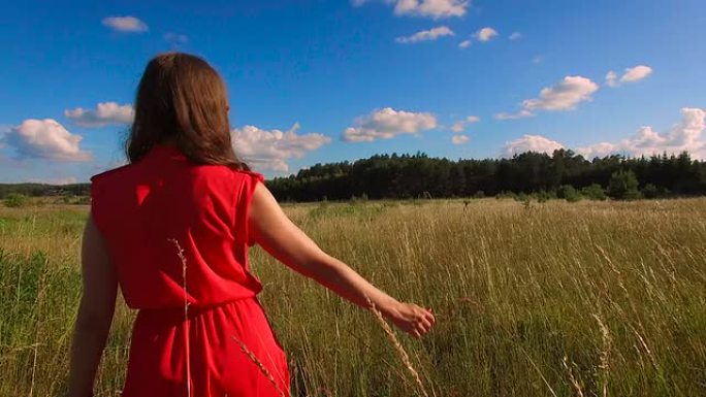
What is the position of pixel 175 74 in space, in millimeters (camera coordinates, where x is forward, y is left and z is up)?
(1387, 529, 370)

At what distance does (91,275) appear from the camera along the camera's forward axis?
139 centimetres

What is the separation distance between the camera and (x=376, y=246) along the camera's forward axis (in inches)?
276

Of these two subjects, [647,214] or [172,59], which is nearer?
[172,59]

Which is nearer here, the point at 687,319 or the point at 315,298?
the point at 687,319

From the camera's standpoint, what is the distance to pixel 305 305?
13.8 feet

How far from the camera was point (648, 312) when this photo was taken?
2.65 m

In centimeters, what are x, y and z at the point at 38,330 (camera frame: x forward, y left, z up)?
(319, 216, -91)

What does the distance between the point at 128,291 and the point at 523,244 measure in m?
4.94

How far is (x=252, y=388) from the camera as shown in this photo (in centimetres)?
133

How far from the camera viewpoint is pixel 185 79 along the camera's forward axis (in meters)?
1.38

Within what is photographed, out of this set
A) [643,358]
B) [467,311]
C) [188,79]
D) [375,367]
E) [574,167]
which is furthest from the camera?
[574,167]

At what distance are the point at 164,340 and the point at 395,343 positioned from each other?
666 mm

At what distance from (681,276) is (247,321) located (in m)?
3.59

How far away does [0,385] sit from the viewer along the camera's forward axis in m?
2.75

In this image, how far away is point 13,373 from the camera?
289 centimetres

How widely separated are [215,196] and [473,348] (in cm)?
237

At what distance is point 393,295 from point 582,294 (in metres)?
1.67

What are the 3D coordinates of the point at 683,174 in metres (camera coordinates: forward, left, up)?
(54.84, -39.13, 2.81)

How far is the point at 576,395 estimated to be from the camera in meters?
2.26

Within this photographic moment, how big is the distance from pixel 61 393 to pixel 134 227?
2.28 meters

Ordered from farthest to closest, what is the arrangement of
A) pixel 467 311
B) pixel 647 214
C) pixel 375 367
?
pixel 647 214
pixel 467 311
pixel 375 367

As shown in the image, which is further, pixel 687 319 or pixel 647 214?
pixel 647 214
